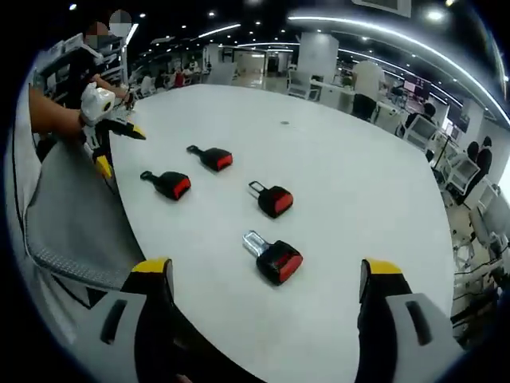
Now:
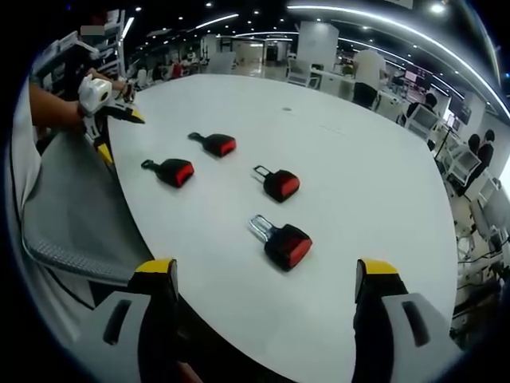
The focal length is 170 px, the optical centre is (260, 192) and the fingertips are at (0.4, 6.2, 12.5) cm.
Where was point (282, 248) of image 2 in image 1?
[273, 264]
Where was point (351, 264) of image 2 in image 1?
[342, 277]
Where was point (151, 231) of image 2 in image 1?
[149, 242]
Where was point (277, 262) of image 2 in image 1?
[269, 276]
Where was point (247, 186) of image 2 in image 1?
[242, 201]
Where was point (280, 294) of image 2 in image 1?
[271, 307]
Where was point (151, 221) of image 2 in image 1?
[149, 233]
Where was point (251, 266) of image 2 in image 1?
[243, 281]
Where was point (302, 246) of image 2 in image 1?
[292, 262]
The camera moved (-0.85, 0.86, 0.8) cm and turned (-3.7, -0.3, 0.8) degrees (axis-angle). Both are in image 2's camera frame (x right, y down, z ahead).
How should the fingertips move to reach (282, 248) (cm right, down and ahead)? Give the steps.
In image 1: (273, 264)
Lens distortion: small
Without the rotation = (273, 264) rotated by (3.7, 0.3, -0.8) degrees = (274, 251)
Parallax in x = 274 - 282 = -8 px, too small to triangulate
Estimated depth ≈ 20.7 cm
Right of the camera ≈ 2.8 cm
Down from the camera ≈ 7.2 cm
From the fingertips = (right, down, depth) - fingertips = (2.8, 7.2, 20.7) - (0.4, 6.2, 12.5) = (2.4, 1.0, 8.2) cm
Between the fingers? no
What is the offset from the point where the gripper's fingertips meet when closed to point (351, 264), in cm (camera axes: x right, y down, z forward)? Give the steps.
In image 1: (342, 277)
Lens distortion: too large to triangulate
Estimated depth ≈ 21.0 cm
Right of the camera ≈ 13.5 cm
Down from the camera ≈ 10.8 cm
From the fingertips = (right, down, depth) - fingertips = (13.5, 10.8, 21.0) - (0.4, 6.2, 12.5) = (13.1, 4.6, 8.5) cm
Between the fingers? no
